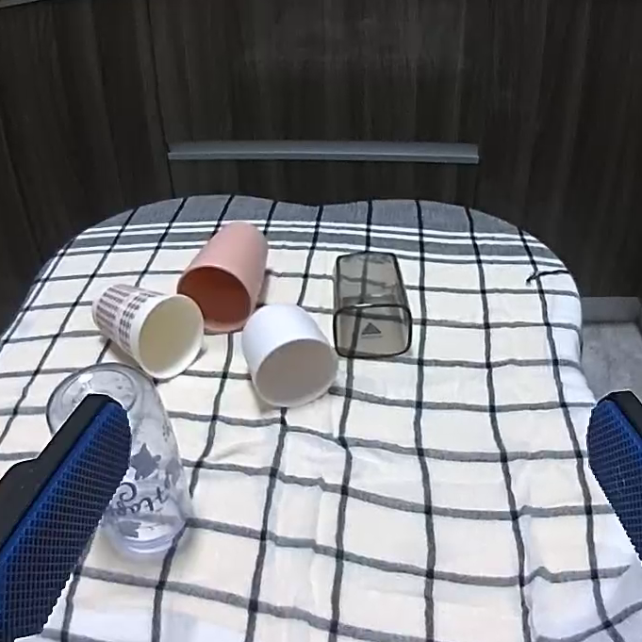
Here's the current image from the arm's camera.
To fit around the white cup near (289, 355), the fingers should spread 2.5 inches.
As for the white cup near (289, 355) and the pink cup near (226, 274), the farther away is the pink cup.
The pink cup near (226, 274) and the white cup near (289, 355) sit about 5.0 inches from each other.
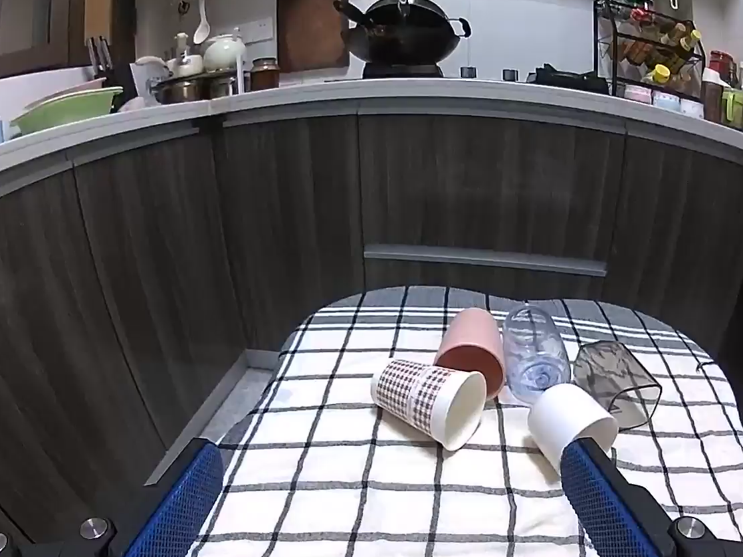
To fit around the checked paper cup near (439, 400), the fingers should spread 2.3 inches.
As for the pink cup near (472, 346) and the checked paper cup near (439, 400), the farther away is the pink cup.
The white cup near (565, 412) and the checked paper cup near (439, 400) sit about 4.2 inches from each other.
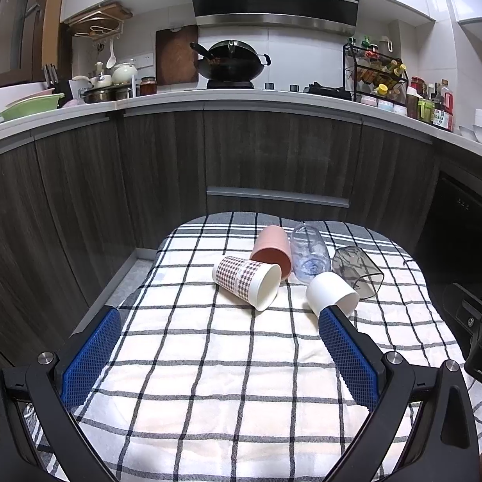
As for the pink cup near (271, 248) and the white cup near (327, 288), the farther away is the pink cup.
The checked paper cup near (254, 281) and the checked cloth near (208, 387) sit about 6.1 inches from each other.
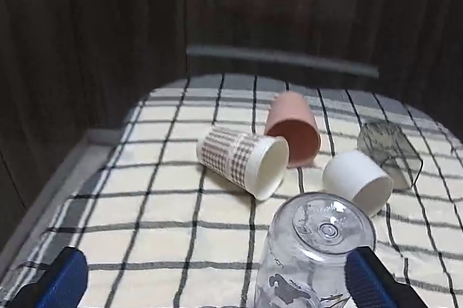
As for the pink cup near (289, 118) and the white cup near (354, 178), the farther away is the pink cup.
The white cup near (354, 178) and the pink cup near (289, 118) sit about 4.4 inches from each other.
